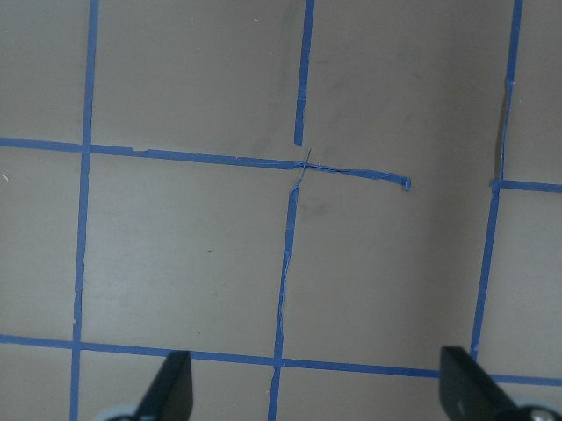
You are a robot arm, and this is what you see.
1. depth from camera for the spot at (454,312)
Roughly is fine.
19 inches
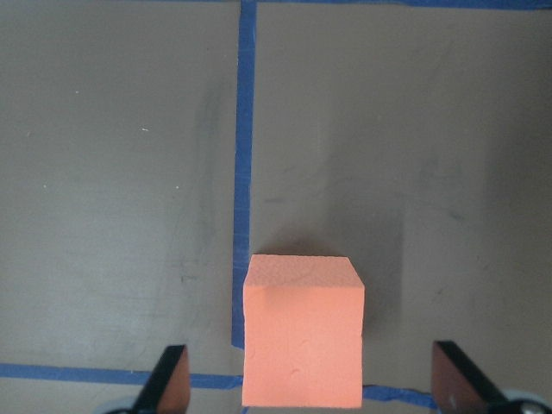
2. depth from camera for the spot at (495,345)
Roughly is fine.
10 inches
